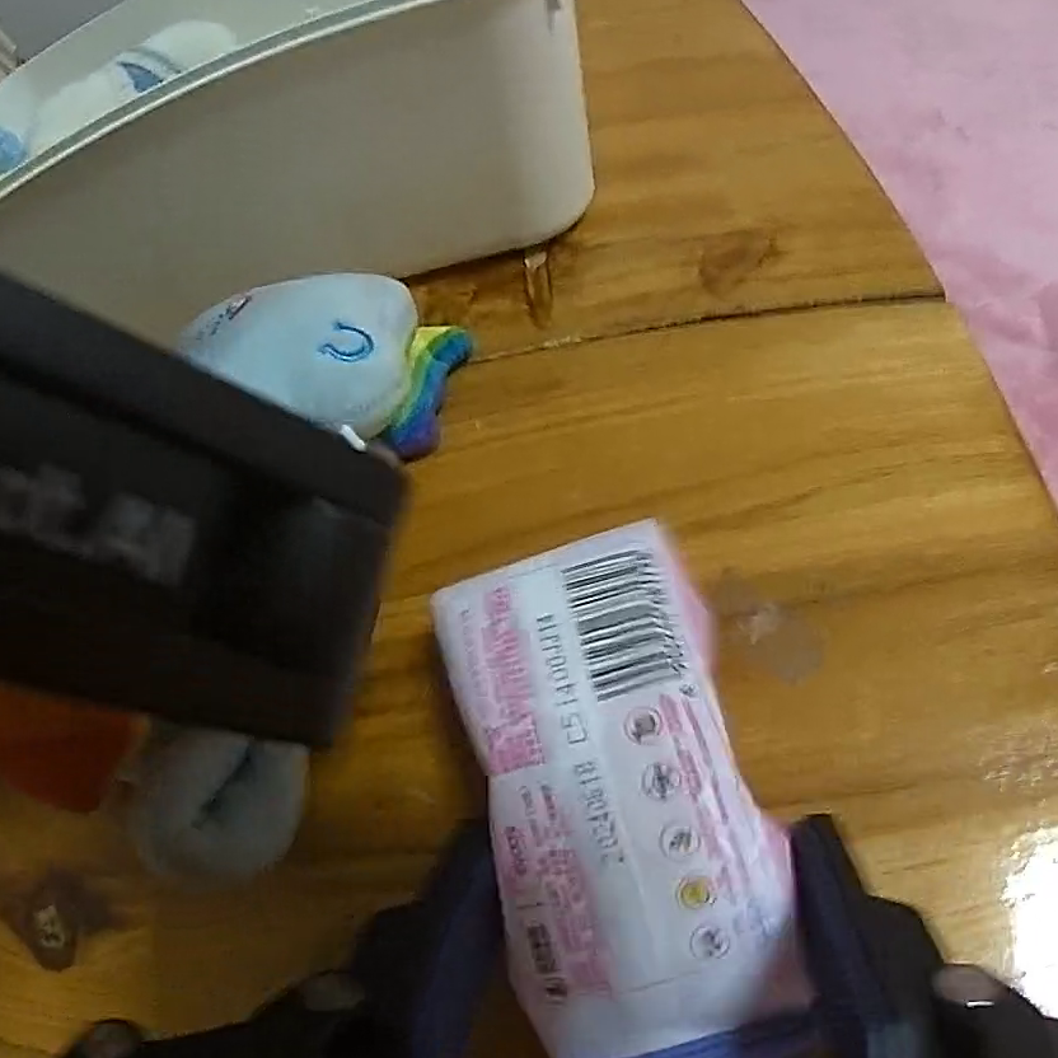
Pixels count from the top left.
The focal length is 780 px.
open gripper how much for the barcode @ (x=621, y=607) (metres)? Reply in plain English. The width across the barcode @ (x=621, y=607) works out to 0.015 metres.
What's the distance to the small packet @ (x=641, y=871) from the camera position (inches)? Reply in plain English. The z-distance from the camera to the small packet @ (x=641, y=871) is 4.1 inches.
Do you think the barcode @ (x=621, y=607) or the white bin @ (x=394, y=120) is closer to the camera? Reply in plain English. The nearer to the camera, of the barcode @ (x=621, y=607) and the white bin @ (x=394, y=120), is the barcode.
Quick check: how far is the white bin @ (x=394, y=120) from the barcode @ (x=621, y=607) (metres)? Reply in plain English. From the white bin @ (x=394, y=120) to the barcode @ (x=621, y=607) it is 0.128 metres.
